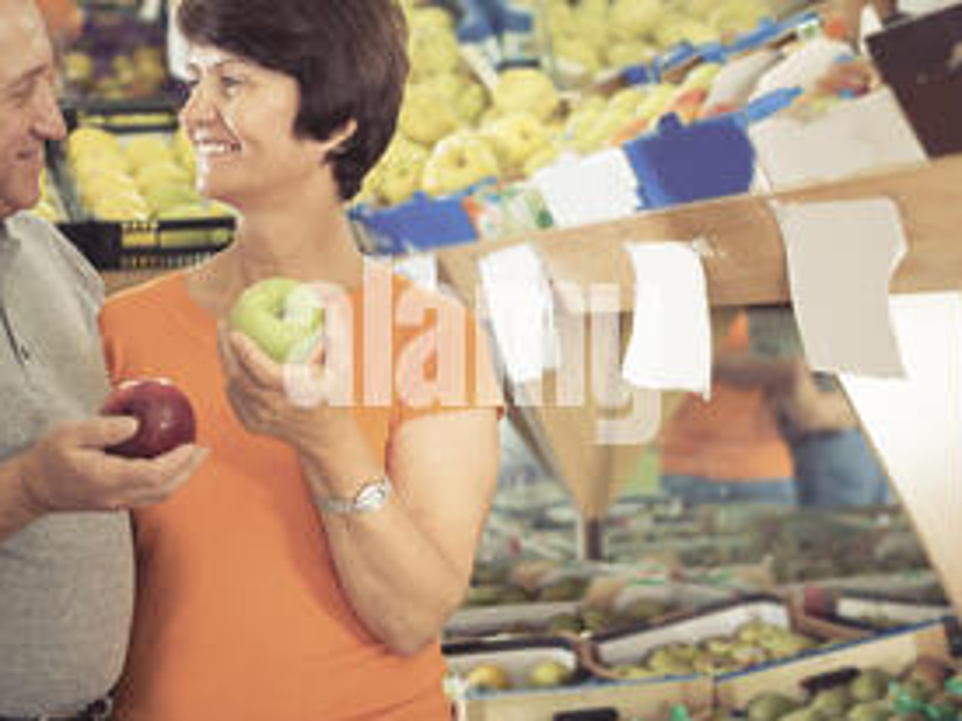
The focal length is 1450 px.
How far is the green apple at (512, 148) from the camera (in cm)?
346.5
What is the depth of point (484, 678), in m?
2.799
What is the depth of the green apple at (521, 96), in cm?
376.4
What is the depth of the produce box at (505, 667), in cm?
292.3
